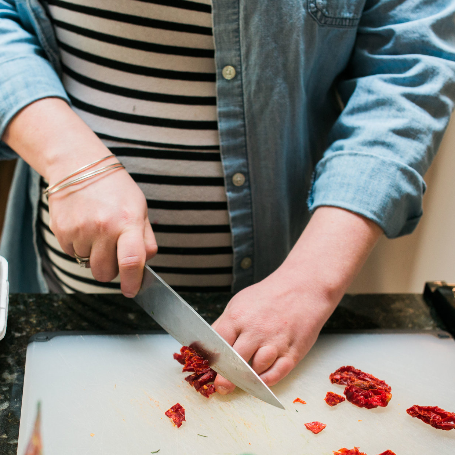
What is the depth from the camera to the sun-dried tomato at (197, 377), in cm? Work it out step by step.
Opposite edges: (180, 349), (214, 392)
True span across the line of sight ~ 6.6 cm
Span in the image = sqrt((214 - 180)**2 + (392 - 349)**2) = 55 px
Focal length ~ 640 px
Depth = focal length * true span / span in the image = 640 * 6.6 / 55 = 76.8 cm
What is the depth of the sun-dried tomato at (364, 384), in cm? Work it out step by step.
Opposite edges: (330, 374), (388, 403)
True span across the line of sight ~ 7.5 cm
Span in the image = sqrt((388 - 330)**2 + (403 - 374)**2) = 65 px
Depth = focal length * true span / span in the image = 640 * 7.5 / 65 = 73.8 cm
